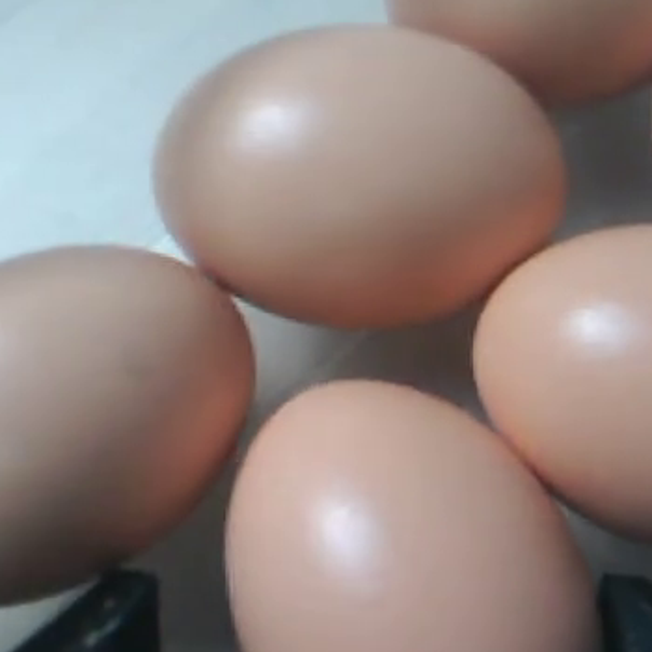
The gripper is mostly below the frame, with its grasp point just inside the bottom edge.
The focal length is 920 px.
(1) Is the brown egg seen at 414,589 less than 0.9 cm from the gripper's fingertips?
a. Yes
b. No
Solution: b. No
